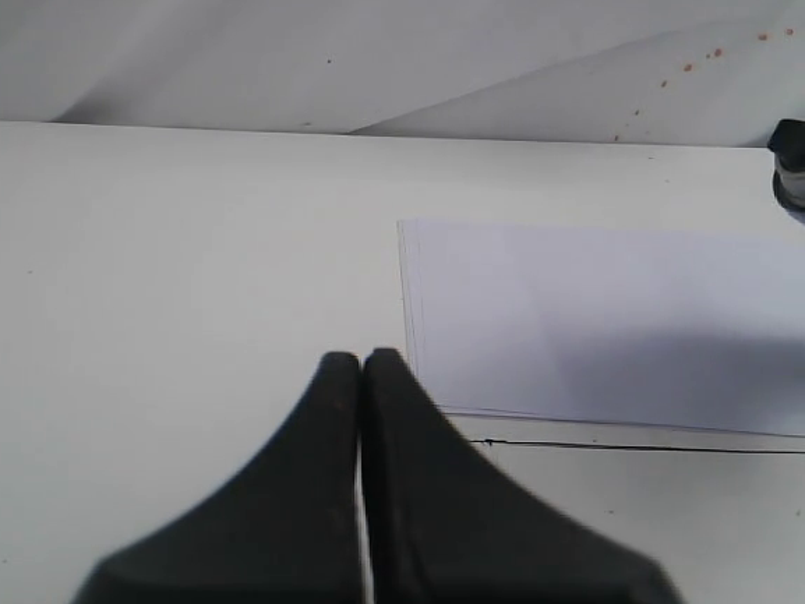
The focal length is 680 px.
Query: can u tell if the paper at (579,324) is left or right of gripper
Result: Right
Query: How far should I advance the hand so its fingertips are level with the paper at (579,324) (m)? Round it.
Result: 0.30 meters
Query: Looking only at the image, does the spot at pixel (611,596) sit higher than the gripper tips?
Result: No
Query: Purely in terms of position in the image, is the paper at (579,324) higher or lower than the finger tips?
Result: Higher
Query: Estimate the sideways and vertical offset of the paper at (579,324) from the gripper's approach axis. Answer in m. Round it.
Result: 0.14 meters to the right, 0.14 meters down
